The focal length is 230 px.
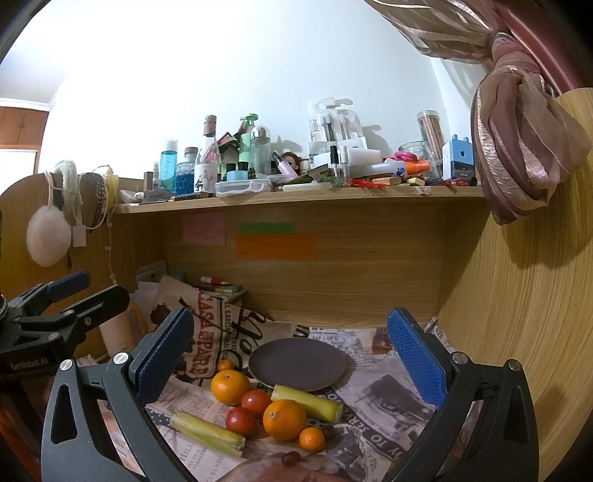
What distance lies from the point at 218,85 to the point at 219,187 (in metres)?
0.473

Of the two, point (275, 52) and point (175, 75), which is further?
point (175, 75)

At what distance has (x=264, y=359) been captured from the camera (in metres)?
0.445

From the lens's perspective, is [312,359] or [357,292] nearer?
[312,359]

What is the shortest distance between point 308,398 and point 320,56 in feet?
2.568

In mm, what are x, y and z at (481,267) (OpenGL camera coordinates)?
(324, -37, -287)

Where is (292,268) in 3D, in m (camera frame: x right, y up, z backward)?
(0.005, -0.057, -0.561)

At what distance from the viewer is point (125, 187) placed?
1.523 ft

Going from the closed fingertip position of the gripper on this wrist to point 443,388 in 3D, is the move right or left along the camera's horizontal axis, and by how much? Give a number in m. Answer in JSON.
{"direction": "right", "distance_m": 0.048}

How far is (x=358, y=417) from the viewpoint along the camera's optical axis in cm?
27.5

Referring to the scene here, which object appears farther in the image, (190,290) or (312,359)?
(190,290)

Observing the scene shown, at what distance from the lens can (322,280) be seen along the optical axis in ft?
1.792

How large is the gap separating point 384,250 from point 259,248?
1.004 ft

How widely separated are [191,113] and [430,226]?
2.444 ft

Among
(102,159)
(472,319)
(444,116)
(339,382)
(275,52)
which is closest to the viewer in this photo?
(472,319)

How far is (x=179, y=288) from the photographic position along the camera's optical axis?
0.493 meters

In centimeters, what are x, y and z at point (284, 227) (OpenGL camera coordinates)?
(-1.5, 4.3, -55.1)

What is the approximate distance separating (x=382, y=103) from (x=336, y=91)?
12.2 centimetres

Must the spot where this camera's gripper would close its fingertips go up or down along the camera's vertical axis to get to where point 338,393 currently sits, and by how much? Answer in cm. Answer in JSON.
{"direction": "down", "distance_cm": 22.7}

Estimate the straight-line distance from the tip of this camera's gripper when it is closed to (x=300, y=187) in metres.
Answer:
0.221

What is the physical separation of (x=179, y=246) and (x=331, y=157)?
20.64 inches

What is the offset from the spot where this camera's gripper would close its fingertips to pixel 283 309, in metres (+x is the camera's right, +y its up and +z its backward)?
(-0.018, -0.130, -0.451)

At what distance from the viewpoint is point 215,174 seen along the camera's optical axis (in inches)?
15.29

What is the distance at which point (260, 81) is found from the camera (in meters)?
0.522

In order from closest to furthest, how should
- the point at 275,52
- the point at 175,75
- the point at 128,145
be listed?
the point at 275,52 → the point at 175,75 → the point at 128,145

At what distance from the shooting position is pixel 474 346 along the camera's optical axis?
0.894 feet

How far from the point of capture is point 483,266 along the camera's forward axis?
0.912 ft
